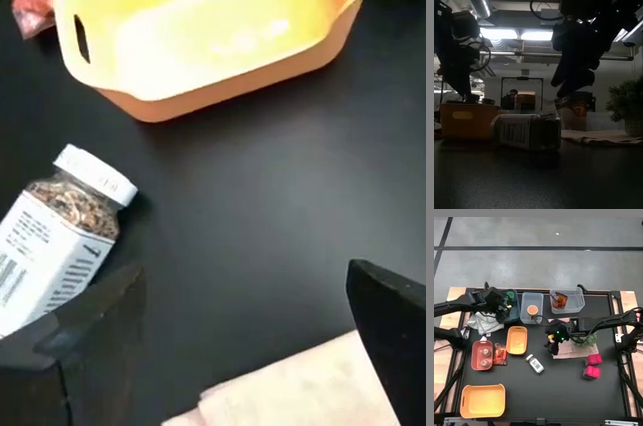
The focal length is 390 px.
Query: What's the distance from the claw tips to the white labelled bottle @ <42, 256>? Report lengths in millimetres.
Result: 120 millimetres
